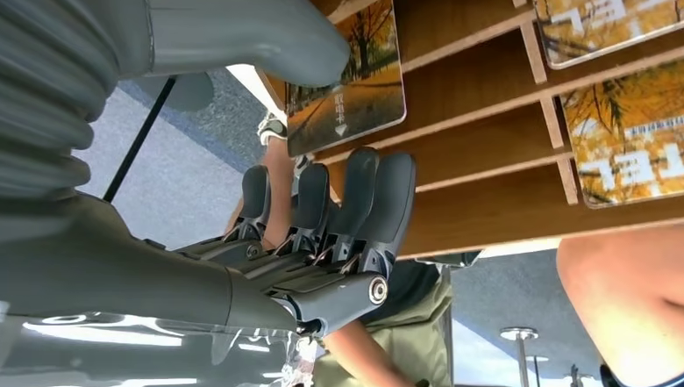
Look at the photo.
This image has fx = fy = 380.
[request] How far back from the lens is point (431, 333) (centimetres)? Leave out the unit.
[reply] 73.2
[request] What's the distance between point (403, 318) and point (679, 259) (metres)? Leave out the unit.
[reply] 0.475
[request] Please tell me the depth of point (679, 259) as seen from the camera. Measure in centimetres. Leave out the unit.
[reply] 33.0
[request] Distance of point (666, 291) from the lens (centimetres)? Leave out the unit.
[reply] 33.1
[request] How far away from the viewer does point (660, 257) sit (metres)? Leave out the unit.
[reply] 0.334
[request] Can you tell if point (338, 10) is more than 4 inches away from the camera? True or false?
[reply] True.
